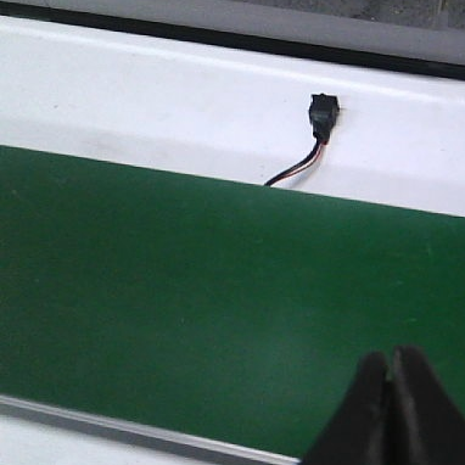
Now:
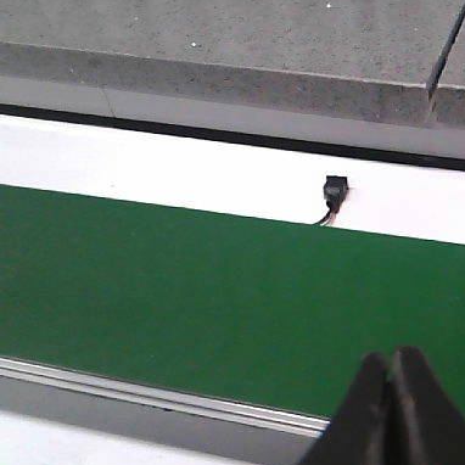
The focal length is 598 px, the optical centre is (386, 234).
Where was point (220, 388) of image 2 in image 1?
[192, 423]
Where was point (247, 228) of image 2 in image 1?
[215, 193]
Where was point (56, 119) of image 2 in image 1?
out of view
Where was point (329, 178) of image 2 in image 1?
[315, 98]
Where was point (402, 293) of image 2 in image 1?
[406, 289]
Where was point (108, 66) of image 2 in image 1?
out of view
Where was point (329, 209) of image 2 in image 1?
[316, 141]
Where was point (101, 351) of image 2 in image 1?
[48, 370]
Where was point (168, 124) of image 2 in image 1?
[116, 17]
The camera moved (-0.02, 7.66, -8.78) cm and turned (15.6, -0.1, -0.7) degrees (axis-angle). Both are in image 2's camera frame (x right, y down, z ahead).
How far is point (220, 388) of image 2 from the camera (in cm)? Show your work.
In image 1: (192, 423)
Lens distortion: small
Without the rotation = (192, 423) rotated by (-15.6, 0.1, 0.7) degrees = (163, 621)
Disparity in y = 621 - 388 = 233 px
Pixels from centre = 621 - 234 = 387 px
Depth = (focal length × move down - pixels from centre × move ahead) / disparity = (598 × 7.66 - 387 × (-8.78)) / 233 = (4580.68 - (-3397.86)) / 233 = 7978.54 / 233 = 34.2 cm
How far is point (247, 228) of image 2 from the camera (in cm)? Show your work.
In image 1: (215, 193)
Lens distortion: small
Without the rotation = (215, 193) rotated by (-15.6, 0.1, 0.7) degrees = (213, 355)
Disparity in y = 355 - 228 = 127 px
Pixels from centre = 355 - 234 = 121 px
Depth = (focal length × move down - pixels from centre × move ahead) / disparity = (598 × 7.66 - 121 × (-8.78)) / 127 = (4580.68 - (-1062.38)) / 127 = 5643.06 / 127 = 44.4 cm
